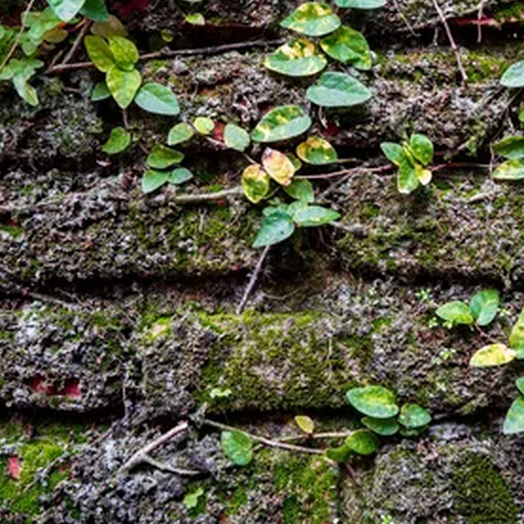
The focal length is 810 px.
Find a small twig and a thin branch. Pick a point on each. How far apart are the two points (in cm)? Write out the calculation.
Small twig: at (173, 53), depth ≈ 49.6 cm
Thin branch: at (443, 23), depth ≈ 49.2 cm
Difference across the image ≈ 16.6 cm
Depth difference = 49.6 - 49.2 = 0.4 cm
Distance = sqrt(difference across the image^2 + depth difference^2) = sqrt(16.6^2 + 0.4^2) = 16.6 cm
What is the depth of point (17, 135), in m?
0.49
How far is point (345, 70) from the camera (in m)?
0.48
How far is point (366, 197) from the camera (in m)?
0.47
